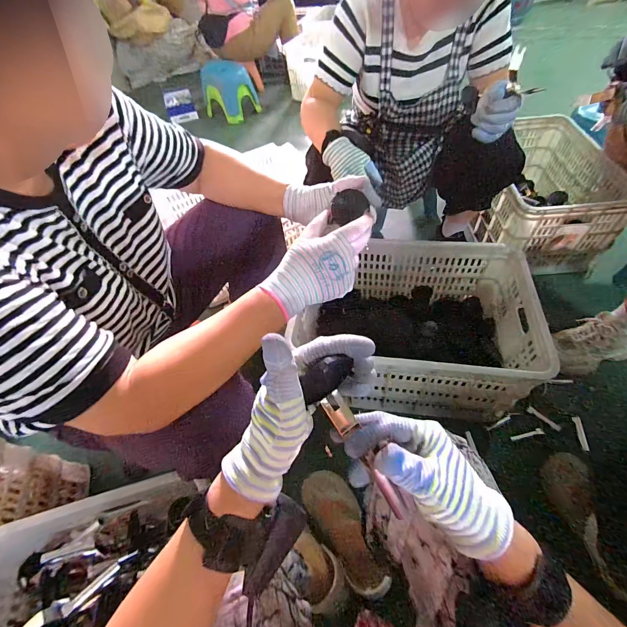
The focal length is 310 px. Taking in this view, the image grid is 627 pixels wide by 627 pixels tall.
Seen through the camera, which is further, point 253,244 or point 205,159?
point 253,244

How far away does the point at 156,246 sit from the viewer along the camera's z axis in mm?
566

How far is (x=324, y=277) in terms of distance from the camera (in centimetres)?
41.8

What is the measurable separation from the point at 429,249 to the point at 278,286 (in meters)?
0.54

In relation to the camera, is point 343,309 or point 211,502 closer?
point 211,502

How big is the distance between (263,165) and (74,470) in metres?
1.11

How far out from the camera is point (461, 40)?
70.7cm

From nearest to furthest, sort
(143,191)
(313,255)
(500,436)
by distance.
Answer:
(313,255) < (143,191) < (500,436)

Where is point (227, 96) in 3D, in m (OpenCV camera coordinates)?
(-0.527, -1.361, 1.929)

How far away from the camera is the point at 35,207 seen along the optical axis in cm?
39.1

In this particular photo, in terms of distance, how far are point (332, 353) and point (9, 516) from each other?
78.5 cm

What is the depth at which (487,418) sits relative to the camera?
0.80m

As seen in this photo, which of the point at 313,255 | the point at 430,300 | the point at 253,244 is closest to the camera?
the point at 313,255

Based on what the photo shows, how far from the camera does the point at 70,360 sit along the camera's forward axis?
345mm

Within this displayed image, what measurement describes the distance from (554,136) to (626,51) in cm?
68.0

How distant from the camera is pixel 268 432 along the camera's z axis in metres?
0.25

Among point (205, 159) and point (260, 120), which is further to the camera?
point (260, 120)

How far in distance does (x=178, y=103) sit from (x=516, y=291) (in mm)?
2412

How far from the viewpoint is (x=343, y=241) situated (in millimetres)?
415

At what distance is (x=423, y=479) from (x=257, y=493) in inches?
5.10

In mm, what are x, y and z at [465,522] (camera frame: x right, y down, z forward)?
(120, 163, 248)

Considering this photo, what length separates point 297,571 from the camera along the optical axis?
0.44m

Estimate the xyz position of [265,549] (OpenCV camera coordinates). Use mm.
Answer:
(-40, 202, 285)
